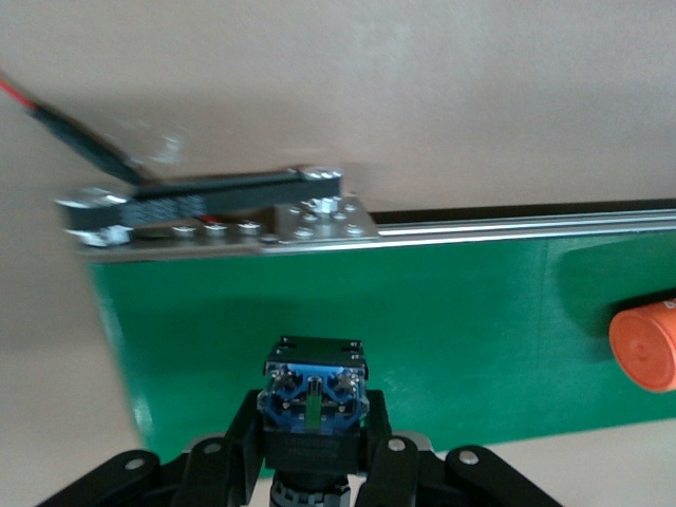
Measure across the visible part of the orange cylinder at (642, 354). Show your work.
Actual span ~ 4.7 cm
Opposite edges: (642, 306), (642, 387)
Span in the image = 387 - 306 = 81 px
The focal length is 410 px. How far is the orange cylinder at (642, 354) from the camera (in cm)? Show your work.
Depth = focal length * actual span / span in the image = 410 * 4.7 / 81 = 23.8 cm
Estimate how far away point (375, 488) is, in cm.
9.1
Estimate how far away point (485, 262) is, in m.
0.206
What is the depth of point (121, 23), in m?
0.197
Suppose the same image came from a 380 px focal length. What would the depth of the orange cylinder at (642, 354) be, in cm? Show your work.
Depth = focal length * actual span / span in the image = 380 * 4.7 / 81 = 22.0 cm
